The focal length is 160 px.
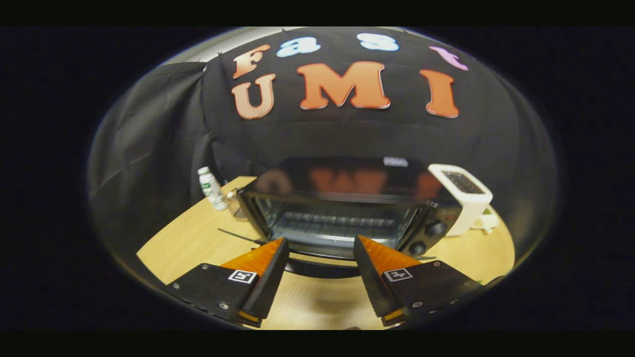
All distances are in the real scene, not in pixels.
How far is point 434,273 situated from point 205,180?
0.659 m

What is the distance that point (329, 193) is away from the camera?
0.248 m

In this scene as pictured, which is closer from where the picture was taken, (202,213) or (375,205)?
(375,205)

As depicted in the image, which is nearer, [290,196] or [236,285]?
[236,285]

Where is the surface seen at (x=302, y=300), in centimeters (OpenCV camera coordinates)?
(-3.6, 24.8, 22.7)

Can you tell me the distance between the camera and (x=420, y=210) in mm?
207

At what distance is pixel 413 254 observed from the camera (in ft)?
0.828

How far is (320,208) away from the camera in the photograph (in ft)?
1.403

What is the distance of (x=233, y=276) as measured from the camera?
0.067 meters

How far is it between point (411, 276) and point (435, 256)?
1.075ft

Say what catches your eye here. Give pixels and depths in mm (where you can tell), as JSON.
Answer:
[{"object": "small white bottle", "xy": [211, 188], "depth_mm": 510}, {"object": "black toaster oven", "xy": [347, 178]}, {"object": "thin dark cable", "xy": [238, 236]}, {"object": "white toaster", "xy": [461, 194]}, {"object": "clear glass", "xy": [239, 208]}, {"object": "wooden table", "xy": [199, 243], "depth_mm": 382}]

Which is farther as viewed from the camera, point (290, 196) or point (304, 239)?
point (304, 239)

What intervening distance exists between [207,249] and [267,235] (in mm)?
230

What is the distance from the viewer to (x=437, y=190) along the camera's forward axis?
229mm

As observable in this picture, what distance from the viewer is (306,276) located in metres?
0.276

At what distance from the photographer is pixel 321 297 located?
234 millimetres

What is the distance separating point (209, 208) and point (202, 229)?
162mm

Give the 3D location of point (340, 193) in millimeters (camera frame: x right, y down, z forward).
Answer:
(28, 14, 247)
